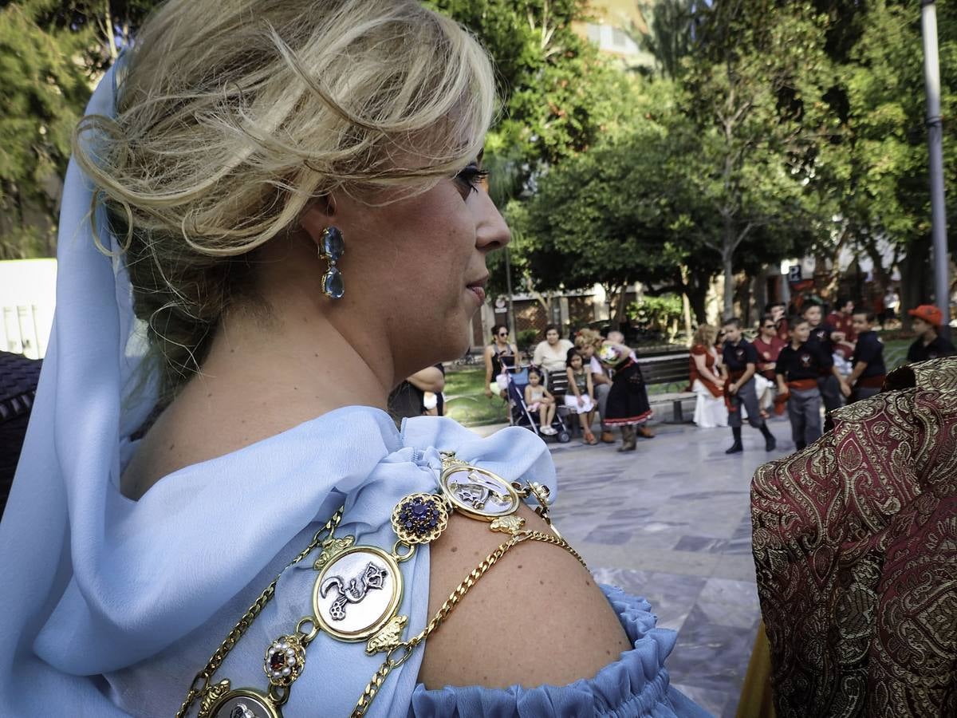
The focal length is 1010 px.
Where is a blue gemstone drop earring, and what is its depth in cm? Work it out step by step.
Location: (332, 257)
Edges: (330, 225), (334, 298)
Apparent size = √((334 − 330)² + (298 − 225)²) = 73 px
Actual size ≈ 4.3 cm
Depth = focal length × actual size / apparent size = 1010 × 4.3 / 73 = 59.5 cm
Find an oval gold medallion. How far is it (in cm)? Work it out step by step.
Location: (357, 593)
Edges: (328, 633), (386, 554)
Apparent size = √((386 − 328)² + (633 − 554)²) = 98 px
Actual size ≈ 4.9 cm
Depth = focal length × actual size / apparent size = 1010 × 4.9 / 98 = 50.5 cm
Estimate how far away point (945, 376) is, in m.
0.611
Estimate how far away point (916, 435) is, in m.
0.611
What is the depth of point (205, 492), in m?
0.528
